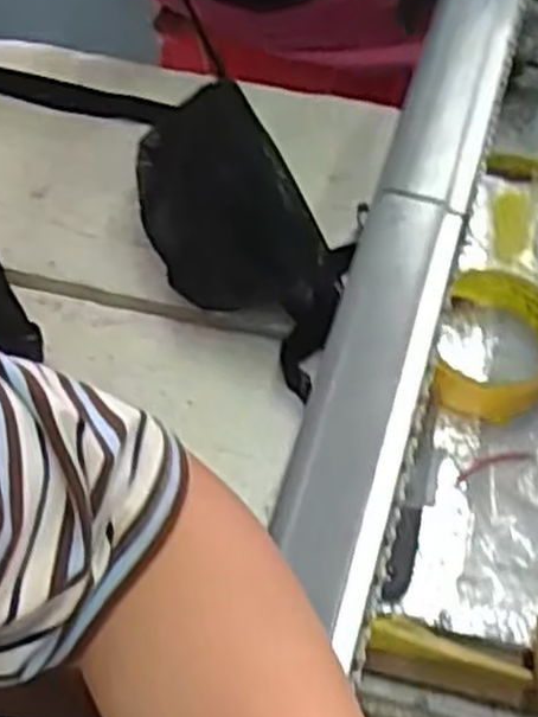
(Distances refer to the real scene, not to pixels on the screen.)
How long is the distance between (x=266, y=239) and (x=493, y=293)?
215 mm

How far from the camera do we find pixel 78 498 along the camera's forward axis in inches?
12.31

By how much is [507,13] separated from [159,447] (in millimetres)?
422

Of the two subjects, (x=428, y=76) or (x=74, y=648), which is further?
(x=428, y=76)

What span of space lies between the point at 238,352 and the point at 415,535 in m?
0.288

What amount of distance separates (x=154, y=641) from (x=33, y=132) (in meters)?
0.638

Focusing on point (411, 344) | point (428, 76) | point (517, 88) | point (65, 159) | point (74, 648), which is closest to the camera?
point (74, 648)

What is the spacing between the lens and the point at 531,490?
20.22 inches

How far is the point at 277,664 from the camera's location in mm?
321

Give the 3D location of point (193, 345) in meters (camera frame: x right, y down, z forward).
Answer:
(-0.060, -0.009, 0.748)

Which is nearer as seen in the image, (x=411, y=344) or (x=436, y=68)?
(x=411, y=344)

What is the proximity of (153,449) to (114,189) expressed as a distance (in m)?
0.517

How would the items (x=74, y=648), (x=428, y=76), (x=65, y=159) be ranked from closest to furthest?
(x=74, y=648) → (x=428, y=76) → (x=65, y=159)

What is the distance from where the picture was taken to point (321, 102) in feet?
2.987

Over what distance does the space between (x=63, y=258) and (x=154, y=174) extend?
10.3 cm

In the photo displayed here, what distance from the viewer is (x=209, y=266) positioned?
0.746m

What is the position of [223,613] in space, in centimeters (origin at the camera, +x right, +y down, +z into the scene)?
(-1.6, 9.1, 33.0)

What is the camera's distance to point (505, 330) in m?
0.580

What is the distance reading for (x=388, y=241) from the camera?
0.492 metres

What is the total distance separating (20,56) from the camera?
0.890 meters

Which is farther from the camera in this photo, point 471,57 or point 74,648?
point 471,57

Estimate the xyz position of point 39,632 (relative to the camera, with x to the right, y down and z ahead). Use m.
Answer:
(-0.079, 0.095, 0.320)

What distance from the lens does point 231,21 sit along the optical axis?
3.236 ft
